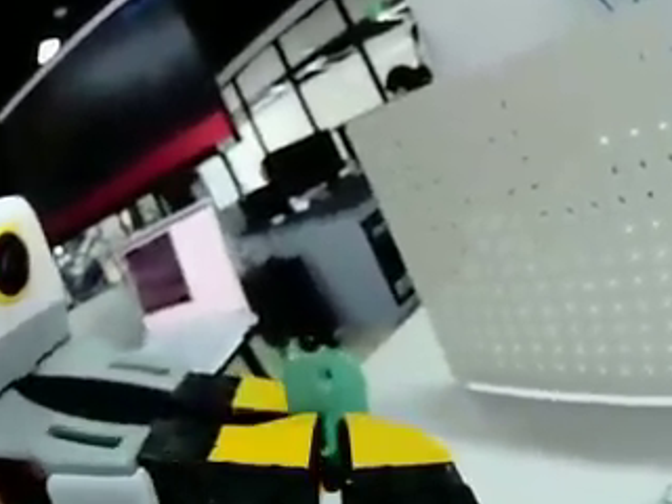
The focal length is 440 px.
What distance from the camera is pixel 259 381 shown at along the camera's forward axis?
6.33 inches

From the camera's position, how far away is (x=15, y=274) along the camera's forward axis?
124 millimetres

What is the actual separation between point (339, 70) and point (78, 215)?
379.5cm

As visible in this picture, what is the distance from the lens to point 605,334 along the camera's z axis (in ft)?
1.216

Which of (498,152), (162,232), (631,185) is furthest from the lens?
(162,232)

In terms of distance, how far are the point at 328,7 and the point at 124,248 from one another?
3708 millimetres

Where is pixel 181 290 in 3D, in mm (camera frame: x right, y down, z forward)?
(-324, 86, 899)

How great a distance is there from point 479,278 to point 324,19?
4.154 meters

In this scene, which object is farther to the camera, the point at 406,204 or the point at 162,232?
the point at 162,232

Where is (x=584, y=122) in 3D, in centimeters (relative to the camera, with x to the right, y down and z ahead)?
(19.5, -9.6, 29.8)

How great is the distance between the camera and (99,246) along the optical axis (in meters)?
4.139

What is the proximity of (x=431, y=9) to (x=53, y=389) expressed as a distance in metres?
2.909

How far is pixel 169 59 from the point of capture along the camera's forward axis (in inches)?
25.10

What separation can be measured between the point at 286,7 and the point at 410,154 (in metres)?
4.282

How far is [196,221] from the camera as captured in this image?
0.848 metres

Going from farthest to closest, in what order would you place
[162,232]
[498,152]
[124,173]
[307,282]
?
[307,282], [162,232], [124,173], [498,152]

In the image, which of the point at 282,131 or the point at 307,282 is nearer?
the point at 307,282

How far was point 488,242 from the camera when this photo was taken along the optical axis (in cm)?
42.6

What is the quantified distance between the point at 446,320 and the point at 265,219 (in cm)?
265.7

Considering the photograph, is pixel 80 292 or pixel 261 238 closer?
pixel 261 238

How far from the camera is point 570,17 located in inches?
84.48

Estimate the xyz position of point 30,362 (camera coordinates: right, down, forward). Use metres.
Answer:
(-0.111, 0.044, 0.132)

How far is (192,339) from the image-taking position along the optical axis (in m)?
0.837
